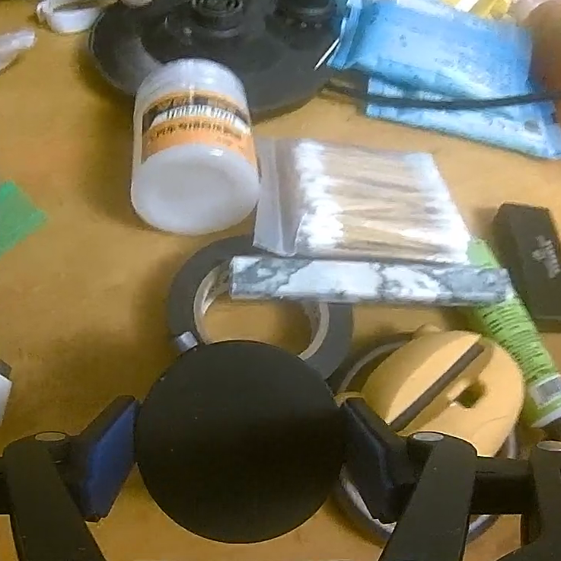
(1) In a depth map where nearer surfaces are rendered brighter, which of the black disc or the tape roll would appear darker?
Solution: the tape roll
(2) Would an on-camera flash light the tape roll less strongly than the black disc?
Solution: yes
